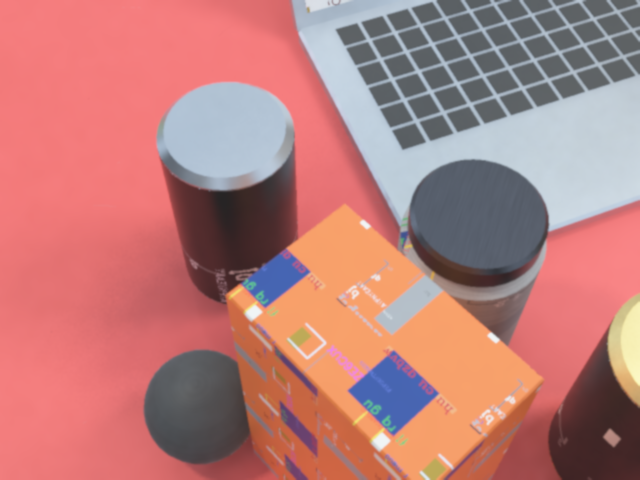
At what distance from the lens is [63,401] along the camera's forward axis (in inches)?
18.88

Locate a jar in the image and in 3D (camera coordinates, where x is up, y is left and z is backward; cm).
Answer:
[478, 238], at (0.1, -6.9, -38.9)

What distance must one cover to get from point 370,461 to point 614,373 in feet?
0.39

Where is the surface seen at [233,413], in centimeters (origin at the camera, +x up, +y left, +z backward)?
(-8.3, 4.1, -42.7)

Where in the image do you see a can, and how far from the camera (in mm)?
(229, 181), 409 mm

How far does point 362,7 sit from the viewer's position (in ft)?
2.03

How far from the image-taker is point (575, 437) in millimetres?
419

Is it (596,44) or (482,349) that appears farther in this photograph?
(596,44)

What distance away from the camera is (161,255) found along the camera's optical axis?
0.53 metres

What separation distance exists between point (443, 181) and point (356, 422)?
0.15 meters

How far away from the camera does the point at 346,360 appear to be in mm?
305

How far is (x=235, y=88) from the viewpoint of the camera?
1.433 ft

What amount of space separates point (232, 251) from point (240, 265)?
1.5 centimetres

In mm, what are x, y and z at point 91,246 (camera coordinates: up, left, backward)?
(-4, 136, -532)

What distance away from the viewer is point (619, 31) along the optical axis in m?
0.61

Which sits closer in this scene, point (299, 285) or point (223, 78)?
point (299, 285)

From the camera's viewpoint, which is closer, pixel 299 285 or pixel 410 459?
pixel 410 459

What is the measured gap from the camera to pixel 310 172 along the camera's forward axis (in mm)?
561

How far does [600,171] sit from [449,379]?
291mm
